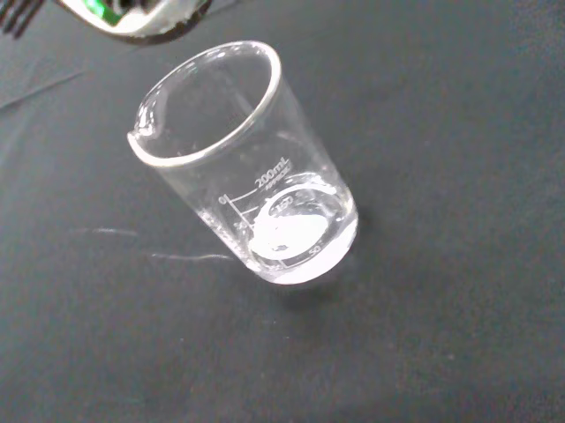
The surface at (428, 273) sits 236 mm from the camera.
The direct distance between the surface at (428, 273) and the surface at (214, 63) works out to 130 mm.
In this image, the depth of the surface at (214, 63) is roughly 231 mm.
The surface at (320, 337) has a depth from the camera of 240 mm.
Measured from the camera, the surface at (265, 347) is 249 mm away.
The surface at (435, 189) appears at a camera distance of 260 mm.
